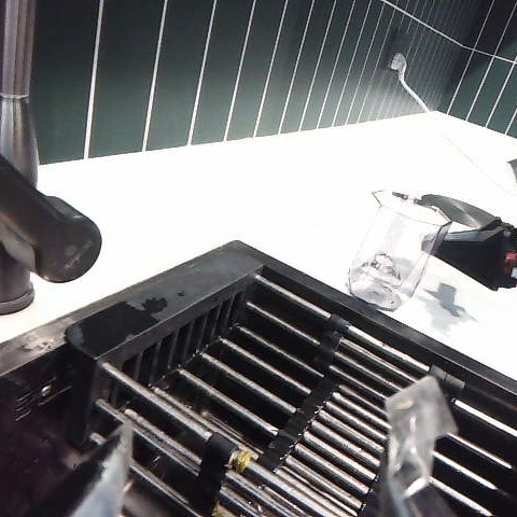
What's the left-right separation from the fingertips to the faucet? Round it. Answer in a sentence.
Answer: It comes to 13 cm to the left.
Find the depth of the faucet. Round it. Tell me briefly.
Answer: Close to 25 cm.
